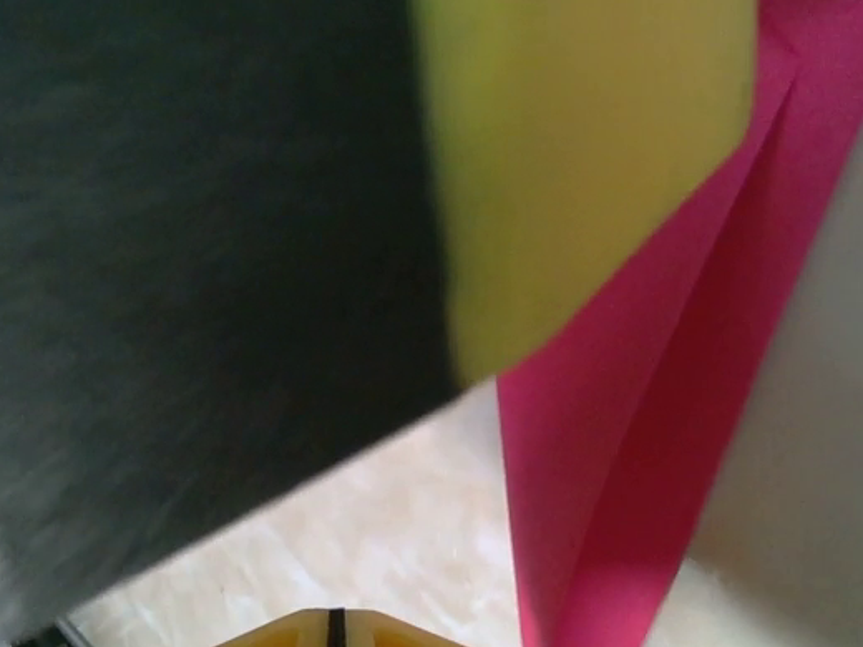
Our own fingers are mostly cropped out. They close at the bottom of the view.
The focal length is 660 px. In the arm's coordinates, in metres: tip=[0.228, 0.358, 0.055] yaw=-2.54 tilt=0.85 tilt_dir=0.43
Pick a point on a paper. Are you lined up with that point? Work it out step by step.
Paper: pixel (621, 413)
Going straight down, the gripper lands at: (505, 540)
Error right in the picture ≈ 0.018 m
Error up in the picture ≈ 0.029 m
Picture right, in the arm's axes = (cos(yaw), sin(yaw)) = (cos(-2.54), sin(-2.54)) = (-0.824, -0.566)
Picture up, in the arm's axes = (-sin(yaw), cos(yaw)) = (0.566, -0.824)
Move = error right * picture right + error up * picture up = 0.018 * (-0.824, -0.566) + 0.029 * (0.566, -0.824) = (0.002, -0.034) m
New position = tip + move = (0.228, 0.358) + (0.002, -0.034) = (0.230, 0.324) m
Distance to move = sqrt(0.002^2 + (-0.034)^2) = 0.034 m
Lined up (within 0.02 m)? 0.034 >= 0.02, so no
